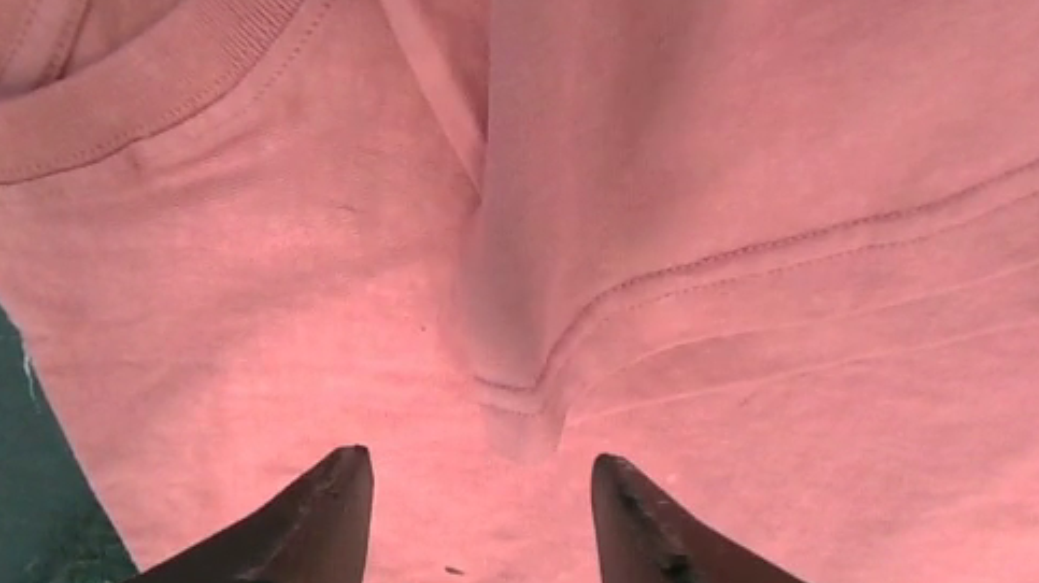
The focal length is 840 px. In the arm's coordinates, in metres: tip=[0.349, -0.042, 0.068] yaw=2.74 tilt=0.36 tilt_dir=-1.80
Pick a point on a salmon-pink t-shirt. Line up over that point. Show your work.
Salmon-pink t-shirt: pixel (743, 164)
Going straight down, the gripper lands at: (498, 340)
Error right in the image: about 0.049 m
Error up in the image: about 0.044 m
Image right, in the arm's axes = (cos(yaw), sin(yaw)) = (cos(2.74), sin(2.74)) = (-0.920, 0.391)
Image up, in the arm's axes = (-sin(yaw), cos(yaw)) = (-0.391, -0.920)
Move = error right * image right + error up * image up = 0.049 * (-0.920, 0.391) + 0.044 * (-0.391, -0.920) = (-0.062, -0.021) m
New position = tip + move = (0.349, -0.042) + (-0.062, -0.021) = (0.287, -0.063) m
Length of the move = sqrt((-0.062)^2 + (-0.021)^2) = 0.065 m
Lined up to begin with (within 0.02 m)? 0.065 >= 0.02, so no
